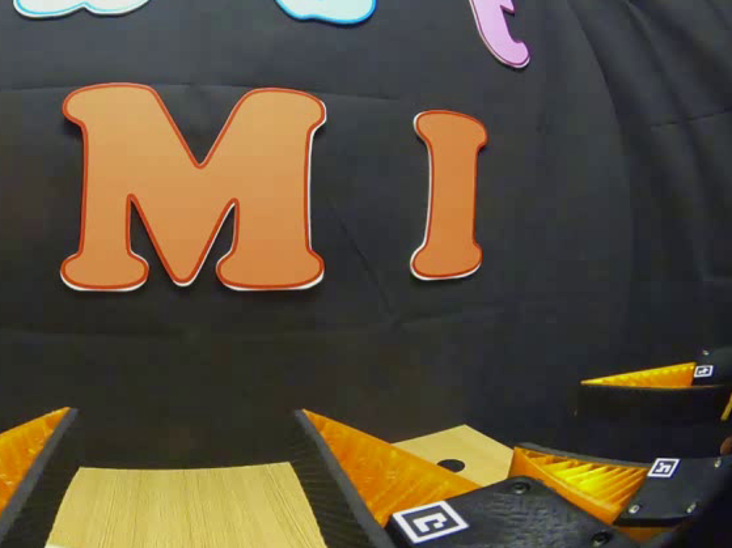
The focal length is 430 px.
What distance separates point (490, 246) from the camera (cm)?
Looks like 79.9 centimetres.
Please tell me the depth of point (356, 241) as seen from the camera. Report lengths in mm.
Roughly 695 millimetres.
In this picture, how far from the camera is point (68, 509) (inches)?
18.6 inches, roughly.
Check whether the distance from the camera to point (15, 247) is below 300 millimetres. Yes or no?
no
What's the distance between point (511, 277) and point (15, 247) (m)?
Best guess: 0.903 metres.
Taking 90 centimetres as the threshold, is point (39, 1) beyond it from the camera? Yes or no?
no
